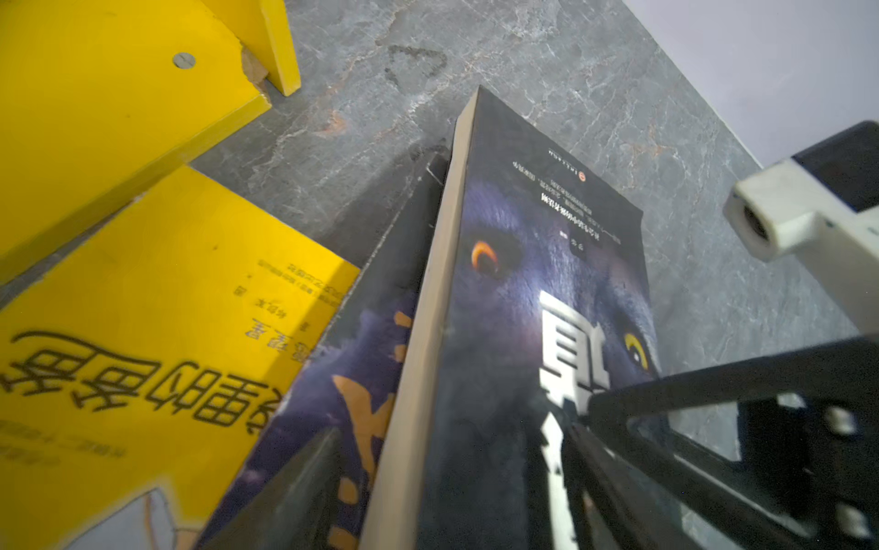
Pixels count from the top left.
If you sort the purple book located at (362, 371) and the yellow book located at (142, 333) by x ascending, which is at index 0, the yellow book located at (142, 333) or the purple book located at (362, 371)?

The yellow book.

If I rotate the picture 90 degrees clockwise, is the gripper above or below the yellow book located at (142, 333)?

Below.

